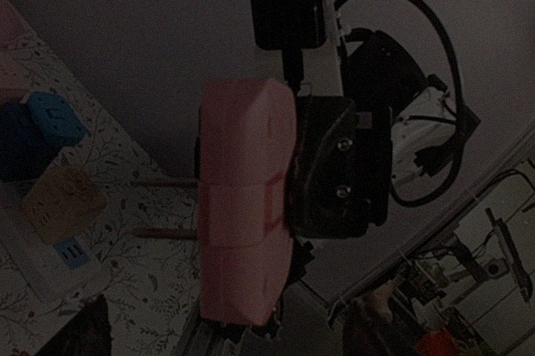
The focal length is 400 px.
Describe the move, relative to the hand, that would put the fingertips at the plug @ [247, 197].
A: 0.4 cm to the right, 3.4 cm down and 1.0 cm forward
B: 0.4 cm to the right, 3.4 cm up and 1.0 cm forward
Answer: B: 0.4 cm to the right, 3.4 cm up and 1.0 cm forward
